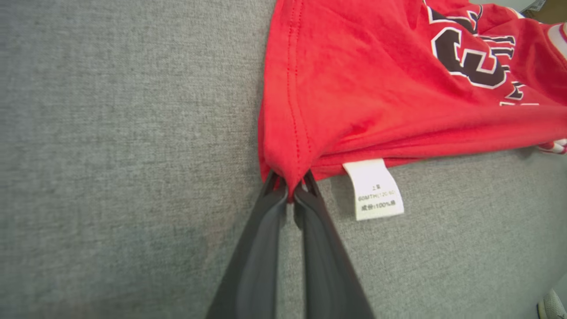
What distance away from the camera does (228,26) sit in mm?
122

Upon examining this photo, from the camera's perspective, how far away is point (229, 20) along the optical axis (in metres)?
0.12

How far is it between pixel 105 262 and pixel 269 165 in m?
0.07

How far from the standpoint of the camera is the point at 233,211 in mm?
96

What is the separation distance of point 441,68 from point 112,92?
21.0 cm

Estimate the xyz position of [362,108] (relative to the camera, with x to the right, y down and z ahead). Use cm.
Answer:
(4.7, -2.6, 12.9)

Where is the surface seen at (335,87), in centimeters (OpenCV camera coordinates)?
(3.2, -4.0, 13.3)

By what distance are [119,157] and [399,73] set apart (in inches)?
6.95

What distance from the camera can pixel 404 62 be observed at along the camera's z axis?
0.16m

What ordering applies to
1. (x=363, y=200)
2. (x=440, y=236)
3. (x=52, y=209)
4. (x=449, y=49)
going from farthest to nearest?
(x=449, y=49)
(x=440, y=236)
(x=363, y=200)
(x=52, y=209)

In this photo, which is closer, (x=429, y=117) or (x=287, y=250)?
(x=287, y=250)

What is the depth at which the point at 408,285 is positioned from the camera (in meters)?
0.12

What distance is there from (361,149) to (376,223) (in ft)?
0.14

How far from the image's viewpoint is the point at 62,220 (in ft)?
0.24

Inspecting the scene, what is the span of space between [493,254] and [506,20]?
10.44 inches

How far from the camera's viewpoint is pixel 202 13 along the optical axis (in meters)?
0.12

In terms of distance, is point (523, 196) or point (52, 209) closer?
point (52, 209)

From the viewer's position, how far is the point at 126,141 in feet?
0.29

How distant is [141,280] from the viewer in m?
0.08

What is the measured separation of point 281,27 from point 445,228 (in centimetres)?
16.9

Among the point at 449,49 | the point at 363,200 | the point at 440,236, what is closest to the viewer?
the point at 363,200

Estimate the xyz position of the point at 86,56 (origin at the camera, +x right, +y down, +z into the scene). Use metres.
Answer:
(-0.088, -0.043, 0.092)
